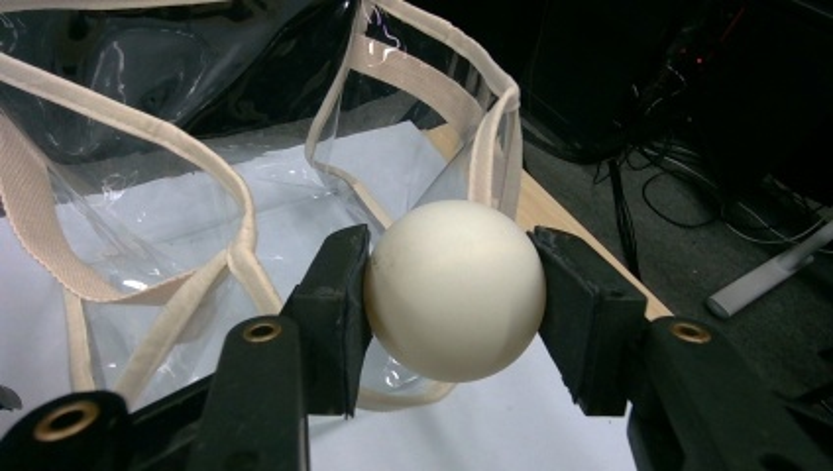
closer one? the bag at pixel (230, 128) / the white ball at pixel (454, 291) white ball
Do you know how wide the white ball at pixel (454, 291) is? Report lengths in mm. 38
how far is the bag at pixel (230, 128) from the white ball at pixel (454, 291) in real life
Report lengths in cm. 28.8
